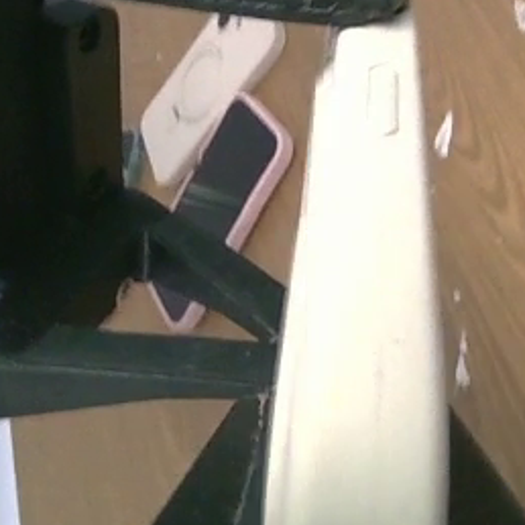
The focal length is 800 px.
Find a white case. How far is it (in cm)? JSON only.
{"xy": [355, 503], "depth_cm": 6.2}
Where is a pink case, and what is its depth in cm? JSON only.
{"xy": [269, 180], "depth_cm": 48.4}
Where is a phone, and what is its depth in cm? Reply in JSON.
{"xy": [224, 194], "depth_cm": 50.9}
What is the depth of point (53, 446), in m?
0.624
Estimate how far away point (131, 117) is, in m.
0.652
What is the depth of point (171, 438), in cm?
51.5
